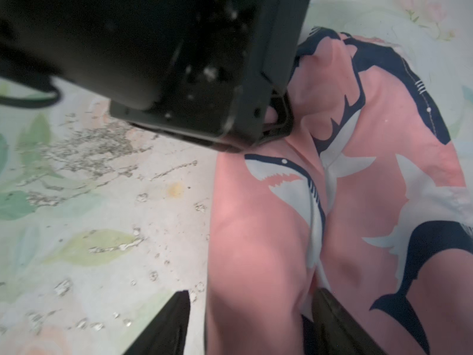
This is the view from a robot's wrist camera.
To reach the fabric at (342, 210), the hand has to go right.
The along-axis distance from the fingertips to the fabric works out to 0.072 metres.
